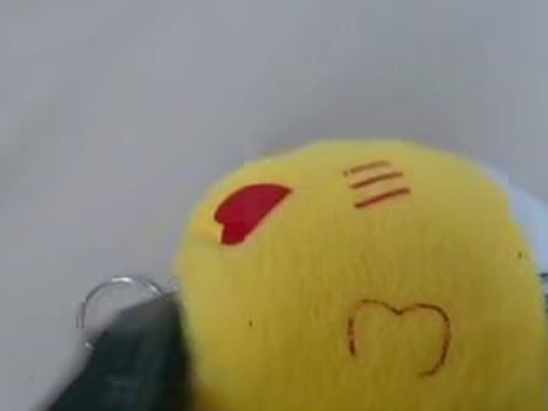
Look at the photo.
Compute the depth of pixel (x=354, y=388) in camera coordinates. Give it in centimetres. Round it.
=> 7 cm
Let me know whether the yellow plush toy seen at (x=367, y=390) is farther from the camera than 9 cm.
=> No
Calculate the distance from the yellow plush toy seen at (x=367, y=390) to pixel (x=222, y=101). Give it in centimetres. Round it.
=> 10 cm
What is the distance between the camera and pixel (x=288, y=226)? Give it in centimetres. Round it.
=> 8 cm
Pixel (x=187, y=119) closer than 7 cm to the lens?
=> No
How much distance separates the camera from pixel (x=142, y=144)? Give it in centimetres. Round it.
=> 15 cm
